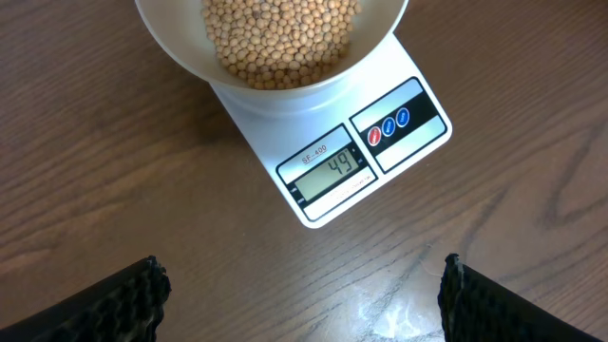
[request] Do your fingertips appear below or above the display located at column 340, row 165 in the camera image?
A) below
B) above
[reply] A
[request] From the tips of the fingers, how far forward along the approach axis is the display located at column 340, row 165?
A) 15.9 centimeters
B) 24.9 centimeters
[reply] A
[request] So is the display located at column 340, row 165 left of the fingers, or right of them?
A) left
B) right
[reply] B
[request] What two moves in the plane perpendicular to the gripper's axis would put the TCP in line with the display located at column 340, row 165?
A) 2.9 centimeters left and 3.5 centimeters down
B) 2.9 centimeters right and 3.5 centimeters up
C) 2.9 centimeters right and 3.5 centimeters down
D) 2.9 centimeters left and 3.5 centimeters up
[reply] C
